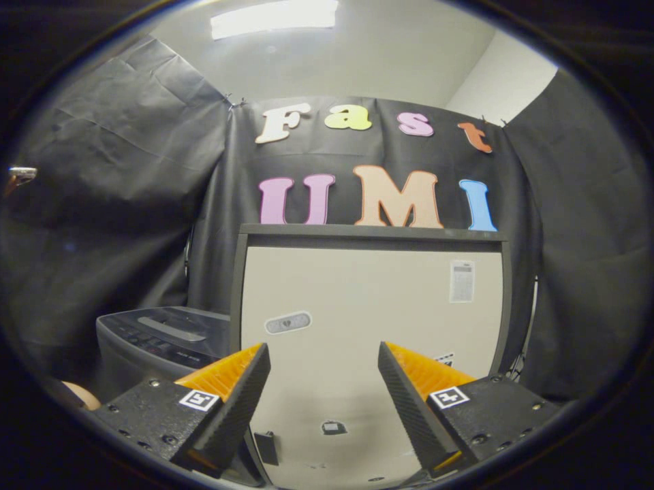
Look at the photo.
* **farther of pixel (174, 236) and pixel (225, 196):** pixel (225, 196)
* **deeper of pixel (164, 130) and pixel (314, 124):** pixel (314, 124)
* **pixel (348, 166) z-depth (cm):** 79.8
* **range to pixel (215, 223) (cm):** 77.8
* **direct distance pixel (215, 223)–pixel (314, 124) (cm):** 65.6
